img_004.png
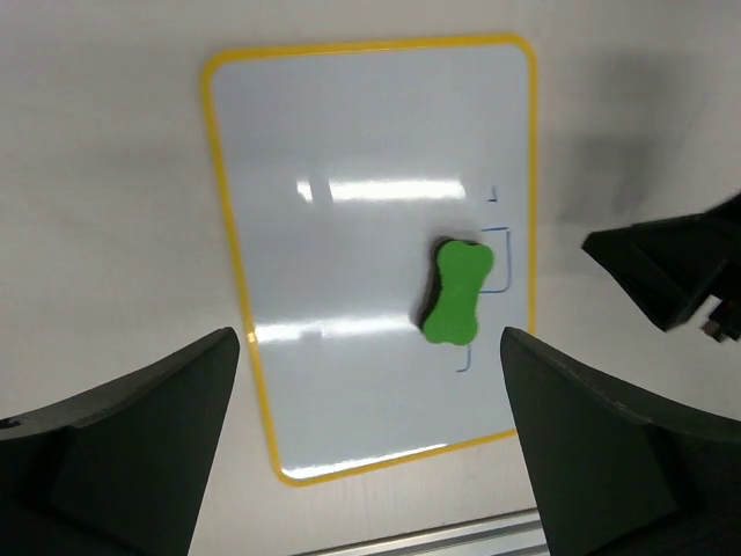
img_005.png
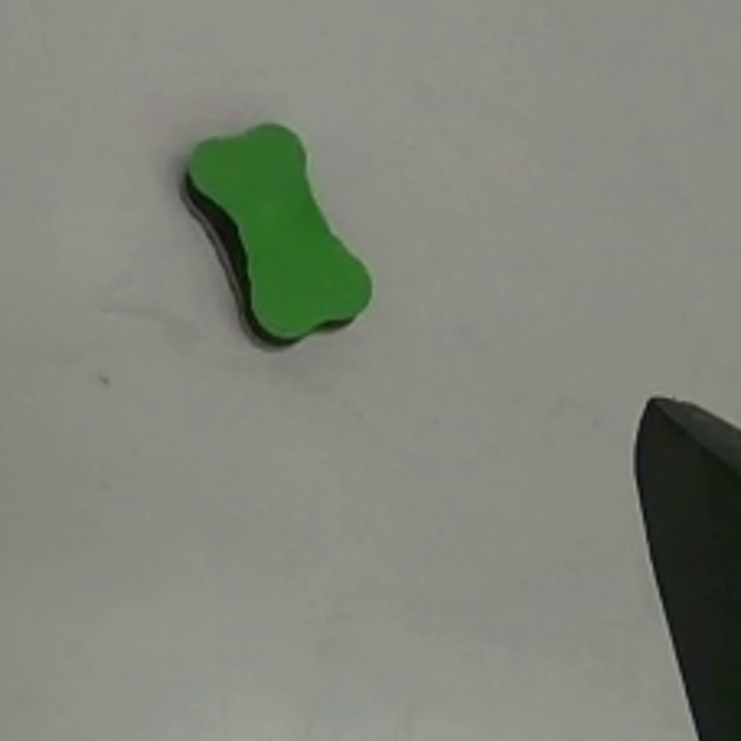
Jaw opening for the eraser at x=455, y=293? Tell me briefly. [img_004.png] The true width of the eraser at x=455, y=293 is 3.8 cm.
